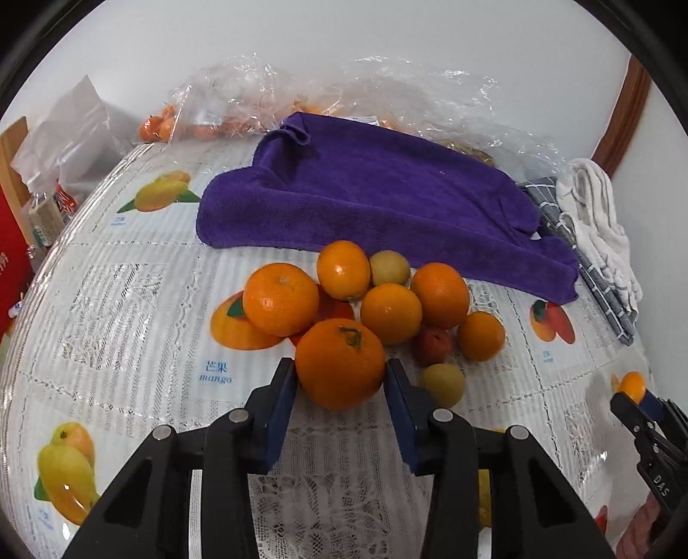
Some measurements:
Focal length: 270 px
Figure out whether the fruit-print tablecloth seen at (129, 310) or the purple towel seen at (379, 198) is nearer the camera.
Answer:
The fruit-print tablecloth.
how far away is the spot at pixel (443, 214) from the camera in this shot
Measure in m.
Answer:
0.244 m.
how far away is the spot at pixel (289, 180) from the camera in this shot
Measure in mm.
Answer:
214 mm.
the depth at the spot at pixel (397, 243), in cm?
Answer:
17.5 cm.
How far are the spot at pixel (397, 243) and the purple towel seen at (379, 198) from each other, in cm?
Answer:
7.8 cm.
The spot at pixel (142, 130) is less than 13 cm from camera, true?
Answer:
No.
